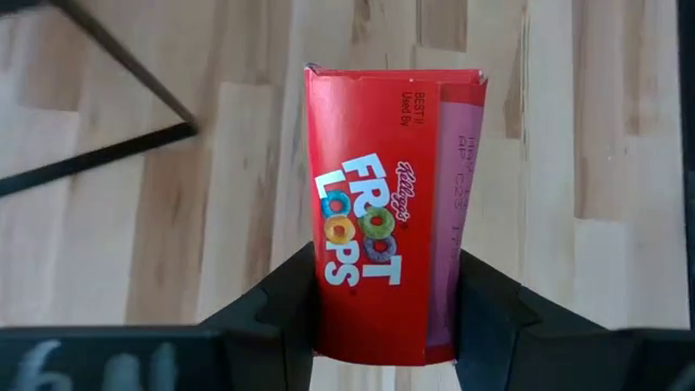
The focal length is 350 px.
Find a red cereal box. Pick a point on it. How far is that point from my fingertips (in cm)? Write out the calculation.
Where the fingertips would meet: pixel (382, 260), depth: about 11.0 cm
Red cereal box: pixel (396, 118), depth: about 7.3 cm
Ahead = object depth - fingertip depth = 7.3 - 11.0 = -3.7 cm
Right of the fingertips: about 0.0 cm
Down from the fingertips: about -3.5 cm
Distance = sqrt(ahead^2 + right^2 + down^2) = sqrt((-3.7)^2 + 0.0^2 + (-3.5)^2) = 5.1 cm
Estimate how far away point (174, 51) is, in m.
0.240
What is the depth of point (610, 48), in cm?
27.9
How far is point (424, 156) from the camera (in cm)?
7.3
